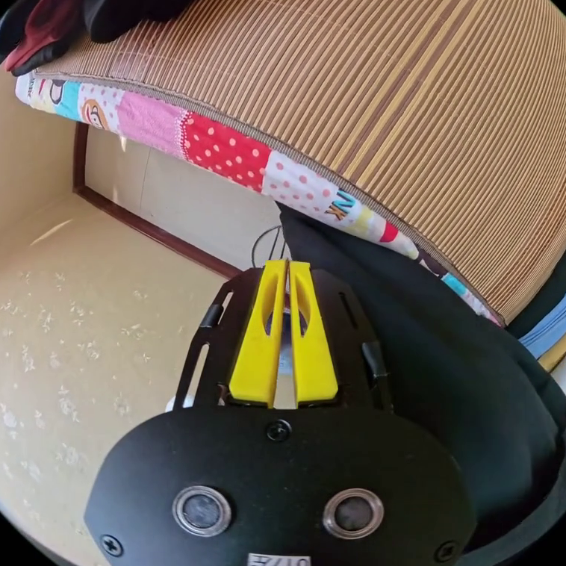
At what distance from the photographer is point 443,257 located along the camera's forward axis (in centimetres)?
35.0

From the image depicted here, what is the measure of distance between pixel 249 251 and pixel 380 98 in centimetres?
119.1

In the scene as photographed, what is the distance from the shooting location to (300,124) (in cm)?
25.1

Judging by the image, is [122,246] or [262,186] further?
[122,246]

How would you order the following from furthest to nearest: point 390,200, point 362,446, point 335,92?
point 390,200 > point 335,92 > point 362,446

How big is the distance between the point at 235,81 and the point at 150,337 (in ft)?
3.64

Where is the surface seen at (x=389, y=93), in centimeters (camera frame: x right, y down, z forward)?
(15.4, -27.0, 20.2)

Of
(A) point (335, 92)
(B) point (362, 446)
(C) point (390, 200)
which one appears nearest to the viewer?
(B) point (362, 446)

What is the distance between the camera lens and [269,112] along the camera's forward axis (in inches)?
9.62

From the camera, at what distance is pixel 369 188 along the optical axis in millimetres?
294

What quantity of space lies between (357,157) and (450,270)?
0.31 m

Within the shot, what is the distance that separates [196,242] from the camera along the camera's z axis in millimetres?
1376

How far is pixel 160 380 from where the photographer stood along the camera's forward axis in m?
0.84

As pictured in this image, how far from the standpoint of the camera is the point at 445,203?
11.30 inches

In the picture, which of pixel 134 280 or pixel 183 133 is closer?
pixel 183 133

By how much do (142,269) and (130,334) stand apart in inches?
17.02

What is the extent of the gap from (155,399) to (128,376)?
16.3 cm

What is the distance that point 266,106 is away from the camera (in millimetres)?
239

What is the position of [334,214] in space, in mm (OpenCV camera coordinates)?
(89, -117, 344)

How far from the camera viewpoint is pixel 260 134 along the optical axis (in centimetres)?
26.5

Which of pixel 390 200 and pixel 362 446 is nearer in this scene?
pixel 362 446

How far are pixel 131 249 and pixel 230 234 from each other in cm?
68.5

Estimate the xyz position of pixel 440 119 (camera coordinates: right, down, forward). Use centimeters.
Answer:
(24.5, -24.9, 20.4)
